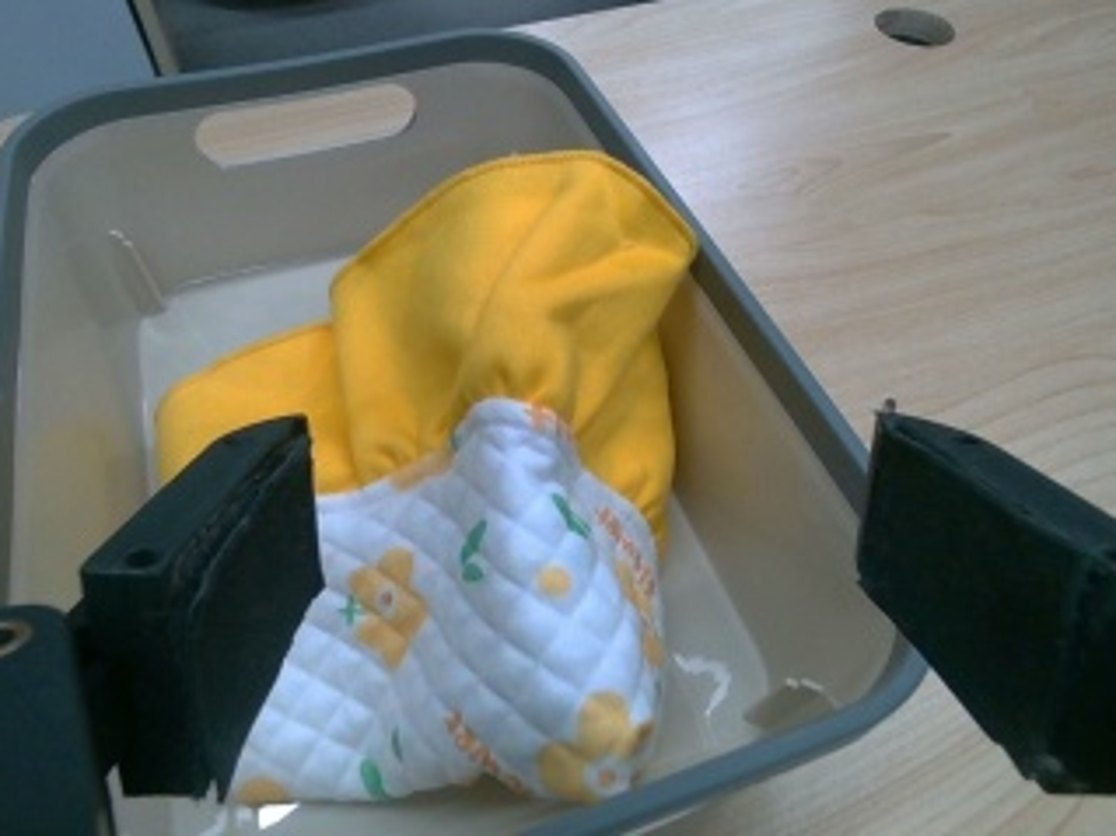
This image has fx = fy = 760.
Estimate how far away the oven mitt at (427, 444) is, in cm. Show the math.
Physical size ≈ 15.7 cm
Endpoints: (425, 202), (431, 790)
Size in the image = √((431 - 425)² + (790 - 202)²) = 588 px
Depth = focal length · physical size / size in the image = 760 · 15.7 / 588 = 20.3 cm
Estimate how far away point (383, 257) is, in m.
0.235
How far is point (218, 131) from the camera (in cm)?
34.5
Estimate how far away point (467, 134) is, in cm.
31.0
